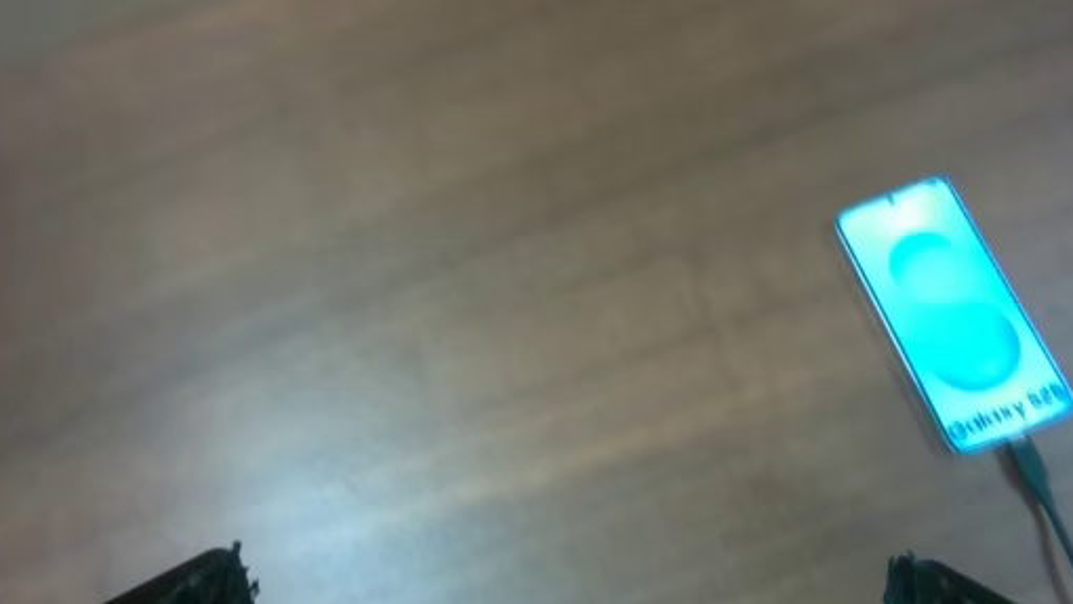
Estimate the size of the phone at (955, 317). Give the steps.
Real size ≈ 14.7 cm
Edge pixels: (889, 194), (1020, 437)
Size in pixels = √((1020 - 889)² + (437 - 194)²) = 276 px
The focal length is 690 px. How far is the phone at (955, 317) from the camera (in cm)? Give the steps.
Depth = focal length · real size / size in pixels = 690 · 14.7 / 276 = 36.8 cm
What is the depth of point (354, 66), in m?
0.445
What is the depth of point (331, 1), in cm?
45.9
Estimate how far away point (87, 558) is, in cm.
38.0
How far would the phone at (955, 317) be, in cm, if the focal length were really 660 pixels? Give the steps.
Depth = focal length · real size / size in pixels = 660 · 14.7 / 276 = 35.2 cm
